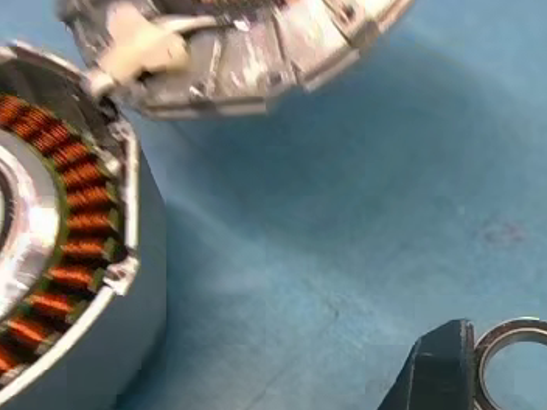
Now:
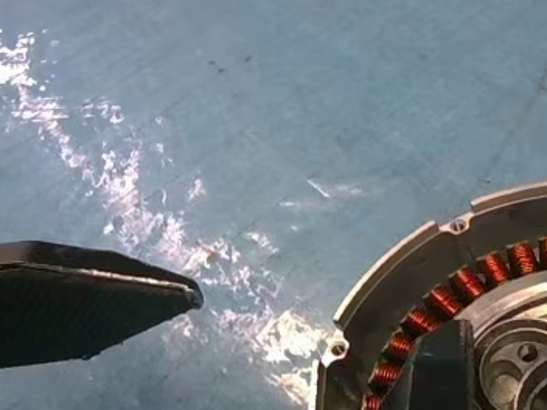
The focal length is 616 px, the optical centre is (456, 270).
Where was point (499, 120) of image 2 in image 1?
out of view
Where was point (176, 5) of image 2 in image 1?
out of view
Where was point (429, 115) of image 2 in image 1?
out of view
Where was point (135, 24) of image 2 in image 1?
out of view
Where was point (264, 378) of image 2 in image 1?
out of view
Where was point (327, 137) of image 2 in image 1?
out of view
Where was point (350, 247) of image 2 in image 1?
out of view
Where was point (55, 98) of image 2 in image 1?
out of view
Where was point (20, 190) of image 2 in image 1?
out of view
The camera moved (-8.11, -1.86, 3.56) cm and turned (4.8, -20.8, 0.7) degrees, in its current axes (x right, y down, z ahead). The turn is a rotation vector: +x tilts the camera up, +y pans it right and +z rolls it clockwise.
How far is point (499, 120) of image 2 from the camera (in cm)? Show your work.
Same point in image 1: out of view, so can't triangulate
Depth by eye ~ 19.6 cm
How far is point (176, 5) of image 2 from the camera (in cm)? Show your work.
Same point in image 1: out of view, so can't triangulate
Depth by eye ~ 27.3 cm
